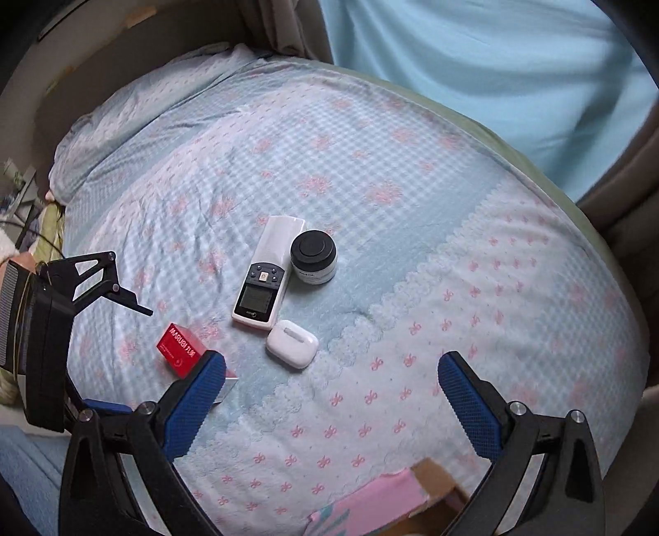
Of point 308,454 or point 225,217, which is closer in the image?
point 308,454

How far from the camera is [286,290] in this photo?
313 millimetres

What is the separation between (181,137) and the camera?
49.6cm

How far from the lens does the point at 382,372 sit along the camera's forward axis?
0.264 m

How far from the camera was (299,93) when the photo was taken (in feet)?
1.639

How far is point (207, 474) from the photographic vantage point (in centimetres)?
22.3

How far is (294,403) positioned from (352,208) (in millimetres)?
267

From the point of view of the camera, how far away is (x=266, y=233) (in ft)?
1.086

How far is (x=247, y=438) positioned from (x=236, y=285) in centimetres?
19.7

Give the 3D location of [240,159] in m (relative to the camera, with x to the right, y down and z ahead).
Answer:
(-0.171, -0.233, 0.418)

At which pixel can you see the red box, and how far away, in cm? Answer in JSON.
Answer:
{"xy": [181, 349], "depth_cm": 25.4}

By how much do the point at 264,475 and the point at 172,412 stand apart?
0.246m

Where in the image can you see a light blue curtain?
[473,74]

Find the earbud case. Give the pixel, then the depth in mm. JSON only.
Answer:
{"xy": [292, 343], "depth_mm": 272}

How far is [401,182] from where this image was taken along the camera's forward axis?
0.360 m

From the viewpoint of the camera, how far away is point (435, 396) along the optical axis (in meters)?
0.244

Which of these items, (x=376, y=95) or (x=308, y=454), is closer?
(x=308, y=454)

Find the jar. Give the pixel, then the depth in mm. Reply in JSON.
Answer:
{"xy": [314, 257], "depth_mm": 277}

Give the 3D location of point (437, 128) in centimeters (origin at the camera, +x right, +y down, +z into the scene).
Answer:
(21.3, -30.5, 40.2)

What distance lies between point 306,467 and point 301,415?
0.065m

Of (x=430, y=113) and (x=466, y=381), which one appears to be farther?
(x=430, y=113)

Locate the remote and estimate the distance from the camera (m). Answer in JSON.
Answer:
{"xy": [263, 273], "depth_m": 0.306}
